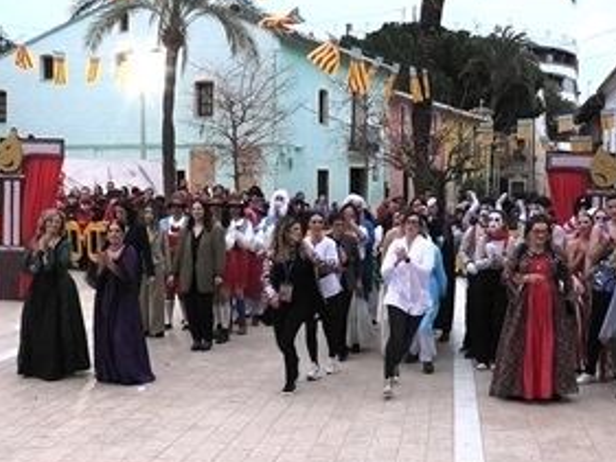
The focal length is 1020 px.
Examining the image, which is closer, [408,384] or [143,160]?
[408,384]

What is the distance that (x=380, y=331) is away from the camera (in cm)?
1238

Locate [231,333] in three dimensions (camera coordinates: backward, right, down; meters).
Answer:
(-12.96, -0.96, 1.30)

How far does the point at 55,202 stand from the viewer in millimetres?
17517

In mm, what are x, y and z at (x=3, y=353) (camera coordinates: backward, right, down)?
(-11434, -3321, 1342)

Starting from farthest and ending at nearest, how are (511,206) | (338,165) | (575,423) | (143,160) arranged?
1. (338,165)
2. (143,160)
3. (511,206)
4. (575,423)

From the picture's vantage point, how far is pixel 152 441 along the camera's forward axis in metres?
7.48

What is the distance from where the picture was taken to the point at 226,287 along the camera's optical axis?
41.5 feet

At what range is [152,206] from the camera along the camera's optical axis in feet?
42.2

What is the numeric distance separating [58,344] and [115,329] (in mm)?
632

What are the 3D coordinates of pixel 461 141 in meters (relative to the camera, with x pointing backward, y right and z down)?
(-38.75, 5.86, -3.43)

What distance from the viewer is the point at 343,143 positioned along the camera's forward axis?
158 ft

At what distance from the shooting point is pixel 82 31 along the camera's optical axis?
44.6 meters

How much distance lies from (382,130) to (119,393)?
40.0m

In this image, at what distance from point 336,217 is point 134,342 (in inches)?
113

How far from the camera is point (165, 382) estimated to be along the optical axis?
9.80 m

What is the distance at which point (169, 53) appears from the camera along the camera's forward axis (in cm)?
2883

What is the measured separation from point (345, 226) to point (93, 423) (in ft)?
13.2

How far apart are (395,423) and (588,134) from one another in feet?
169

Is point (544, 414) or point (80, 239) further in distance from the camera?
point (80, 239)

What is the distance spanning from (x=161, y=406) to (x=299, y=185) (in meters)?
37.4

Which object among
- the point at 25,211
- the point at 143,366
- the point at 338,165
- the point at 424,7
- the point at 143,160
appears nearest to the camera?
the point at 143,366

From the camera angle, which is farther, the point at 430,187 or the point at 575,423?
the point at 430,187
